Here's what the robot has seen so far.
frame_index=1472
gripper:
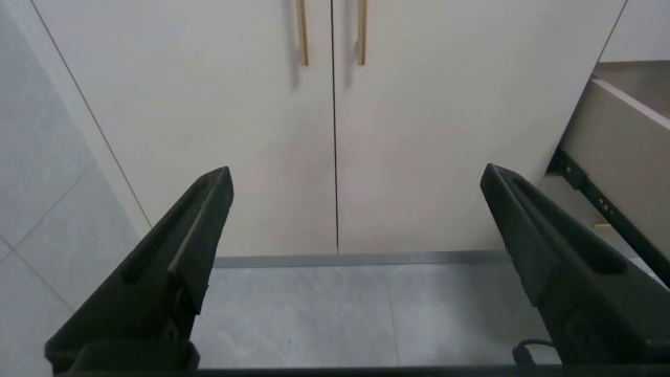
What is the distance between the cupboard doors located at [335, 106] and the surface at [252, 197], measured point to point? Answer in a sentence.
The cupboard doors located at [335, 106] and the surface at [252, 197] sit about 266 millimetres from each other.
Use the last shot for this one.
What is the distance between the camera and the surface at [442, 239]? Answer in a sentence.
The camera sees the surface at [442, 239] at a depth of 798 millimetres.
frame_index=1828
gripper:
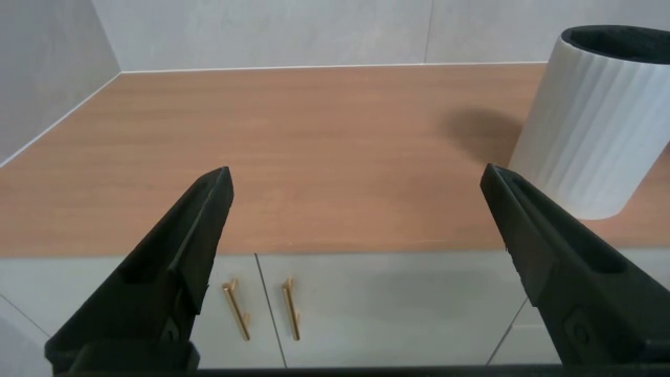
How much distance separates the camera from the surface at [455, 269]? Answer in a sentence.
The surface at [455, 269] is at a depth of 466 millimetres.
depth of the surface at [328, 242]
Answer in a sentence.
The distance between the camera and the surface at [328, 242] comes out to 421 millimetres.
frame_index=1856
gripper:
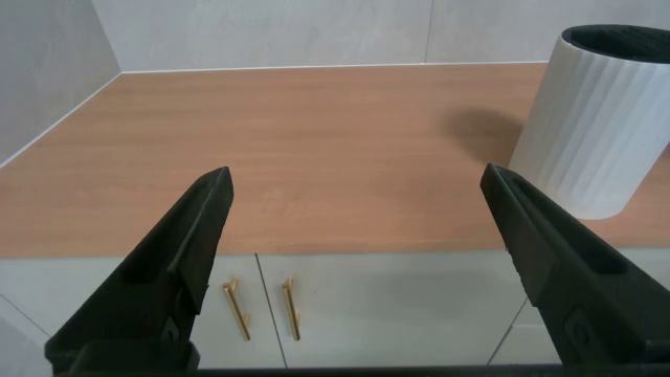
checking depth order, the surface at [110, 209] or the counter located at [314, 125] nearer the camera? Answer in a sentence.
Out of the surface at [110, 209] and the counter located at [314, 125], closest to the camera is the surface at [110, 209].
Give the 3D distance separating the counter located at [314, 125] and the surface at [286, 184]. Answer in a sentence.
The surface at [286, 184] lies at a distance from the counter located at [314, 125] of about 179 millimetres.
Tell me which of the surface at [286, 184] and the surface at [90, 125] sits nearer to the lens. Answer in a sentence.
In this photo, of the surface at [286, 184] and the surface at [90, 125], the one closer to the camera is the surface at [286, 184].
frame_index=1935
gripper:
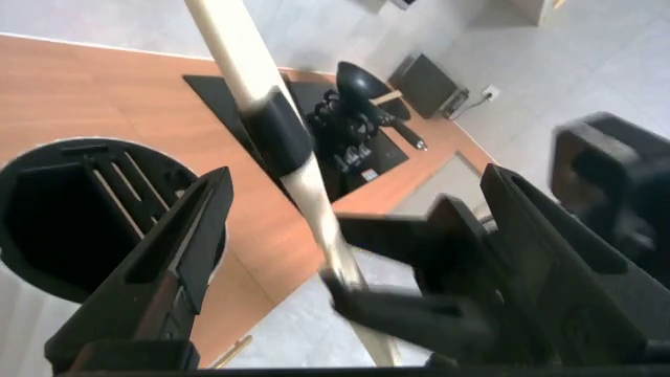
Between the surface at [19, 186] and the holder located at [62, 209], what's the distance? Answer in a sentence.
The estimated distance from the holder located at [62, 209] to the surface at [19, 186] is 24 millimetres.
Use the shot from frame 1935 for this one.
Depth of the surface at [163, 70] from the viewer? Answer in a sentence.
From where the picture was taken, the surface at [163, 70] is about 697 millimetres away.
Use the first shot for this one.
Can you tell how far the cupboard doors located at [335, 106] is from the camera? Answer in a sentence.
From the lens, the cupboard doors located at [335, 106] are about 570 millimetres away.
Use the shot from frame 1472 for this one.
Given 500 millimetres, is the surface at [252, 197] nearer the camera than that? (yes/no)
no
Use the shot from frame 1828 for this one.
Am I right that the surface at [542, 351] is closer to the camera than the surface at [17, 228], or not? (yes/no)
no
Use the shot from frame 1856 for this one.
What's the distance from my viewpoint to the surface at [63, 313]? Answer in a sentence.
The camera depth at the surface at [63, 313] is 562 millimetres.
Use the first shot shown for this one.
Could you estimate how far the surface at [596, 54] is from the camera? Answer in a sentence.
The picture puts the surface at [596, 54] at a depth of 514 millimetres.
